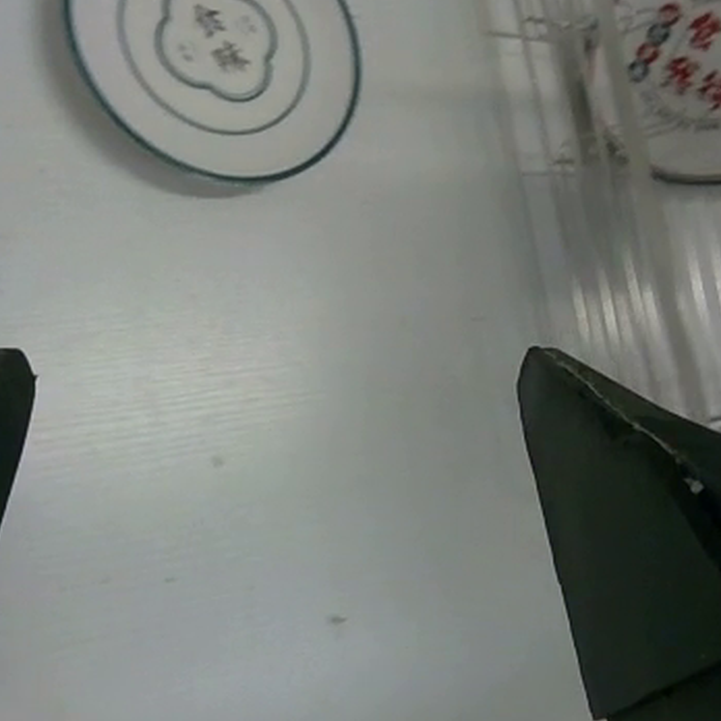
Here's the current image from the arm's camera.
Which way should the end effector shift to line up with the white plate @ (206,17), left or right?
Left.
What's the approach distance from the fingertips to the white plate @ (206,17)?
About 0.320m.
